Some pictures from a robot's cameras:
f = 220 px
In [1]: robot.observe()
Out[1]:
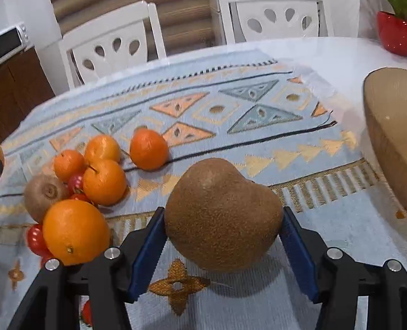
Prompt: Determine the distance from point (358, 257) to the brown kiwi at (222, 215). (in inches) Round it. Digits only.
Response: 4

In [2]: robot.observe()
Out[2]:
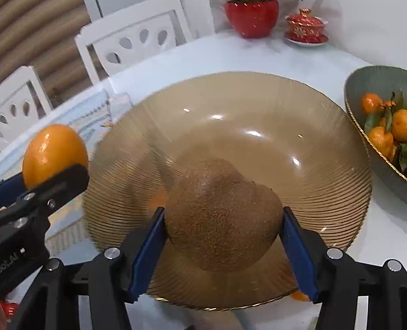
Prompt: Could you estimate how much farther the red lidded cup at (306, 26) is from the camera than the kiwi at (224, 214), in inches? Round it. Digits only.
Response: 11

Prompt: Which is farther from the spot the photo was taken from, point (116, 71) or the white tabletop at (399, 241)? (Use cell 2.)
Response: point (116, 71)

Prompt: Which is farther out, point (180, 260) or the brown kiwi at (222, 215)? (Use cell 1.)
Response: point (180, 260)

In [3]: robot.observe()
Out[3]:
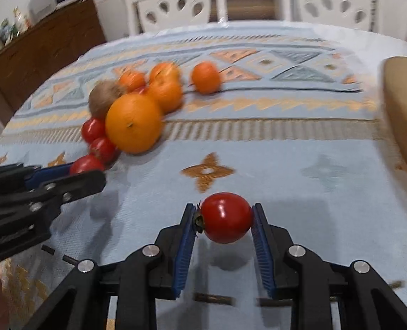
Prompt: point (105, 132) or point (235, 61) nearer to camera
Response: point (105, 132)

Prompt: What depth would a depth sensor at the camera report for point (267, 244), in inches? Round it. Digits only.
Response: 3

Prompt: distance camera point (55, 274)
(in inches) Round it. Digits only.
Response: 6

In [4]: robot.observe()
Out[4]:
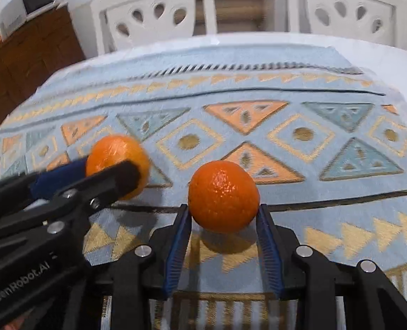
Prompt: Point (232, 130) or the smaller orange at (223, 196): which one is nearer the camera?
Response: smaller orange at (223, 196)

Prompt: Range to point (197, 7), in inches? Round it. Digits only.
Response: 19

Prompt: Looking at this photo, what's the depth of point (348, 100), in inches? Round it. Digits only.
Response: 7

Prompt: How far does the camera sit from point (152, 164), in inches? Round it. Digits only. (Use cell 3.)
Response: 8

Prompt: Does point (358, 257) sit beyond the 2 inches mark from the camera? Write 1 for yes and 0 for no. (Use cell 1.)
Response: 1

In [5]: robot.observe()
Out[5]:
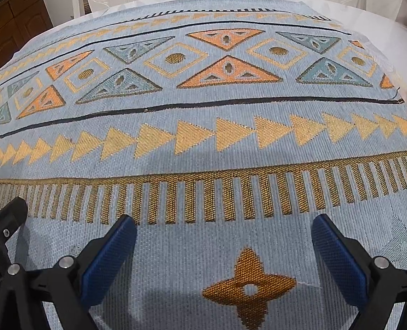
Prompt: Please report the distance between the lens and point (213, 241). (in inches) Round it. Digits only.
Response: 4

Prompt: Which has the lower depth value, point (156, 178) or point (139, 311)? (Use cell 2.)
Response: point (139, 311)

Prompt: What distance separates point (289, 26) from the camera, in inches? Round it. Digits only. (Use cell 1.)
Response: 21

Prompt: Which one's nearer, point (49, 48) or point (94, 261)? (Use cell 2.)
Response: point (94, 261)

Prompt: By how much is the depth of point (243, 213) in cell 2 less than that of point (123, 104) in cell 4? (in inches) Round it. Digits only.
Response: 6

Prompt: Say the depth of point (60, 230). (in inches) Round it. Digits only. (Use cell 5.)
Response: 4

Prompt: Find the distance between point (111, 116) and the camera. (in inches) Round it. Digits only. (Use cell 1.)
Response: 12

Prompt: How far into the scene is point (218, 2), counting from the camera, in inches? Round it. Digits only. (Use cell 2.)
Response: 21

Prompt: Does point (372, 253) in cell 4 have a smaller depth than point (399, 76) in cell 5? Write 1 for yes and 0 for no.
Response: 1

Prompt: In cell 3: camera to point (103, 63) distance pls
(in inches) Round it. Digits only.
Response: 16

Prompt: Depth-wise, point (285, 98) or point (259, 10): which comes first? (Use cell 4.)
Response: point (285, 98)

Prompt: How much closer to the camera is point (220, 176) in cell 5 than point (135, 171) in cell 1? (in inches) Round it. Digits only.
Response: 4

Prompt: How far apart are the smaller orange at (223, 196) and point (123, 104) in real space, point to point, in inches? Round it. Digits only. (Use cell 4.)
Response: 8

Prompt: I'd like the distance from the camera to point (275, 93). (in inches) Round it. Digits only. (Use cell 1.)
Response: 10

